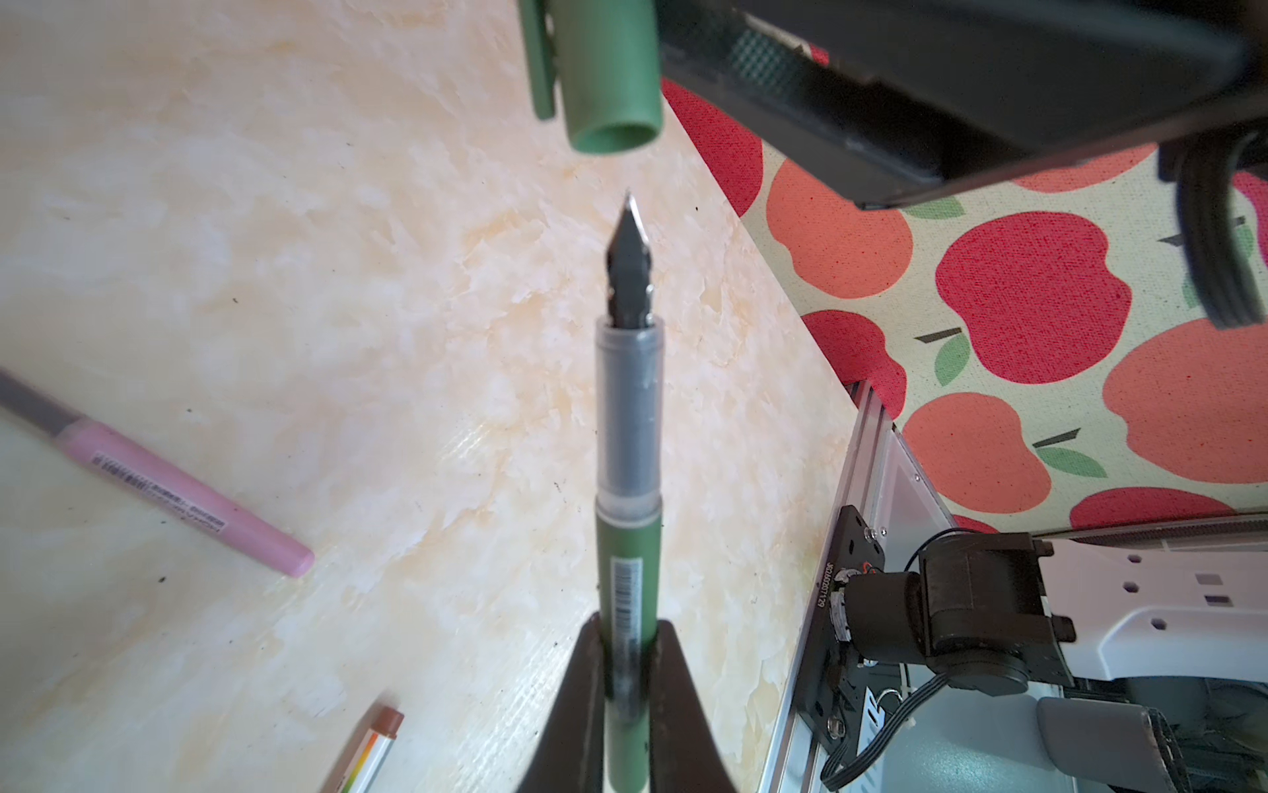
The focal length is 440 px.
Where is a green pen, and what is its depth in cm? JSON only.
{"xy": [618, 356], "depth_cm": 6.3}
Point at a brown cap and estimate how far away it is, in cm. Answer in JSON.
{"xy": [389, 717], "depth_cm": 17.4}
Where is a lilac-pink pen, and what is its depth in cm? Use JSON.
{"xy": [195, 513], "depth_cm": 15.8}
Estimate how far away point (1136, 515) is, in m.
0.516
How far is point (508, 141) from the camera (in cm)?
31.9
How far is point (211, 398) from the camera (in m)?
0.175
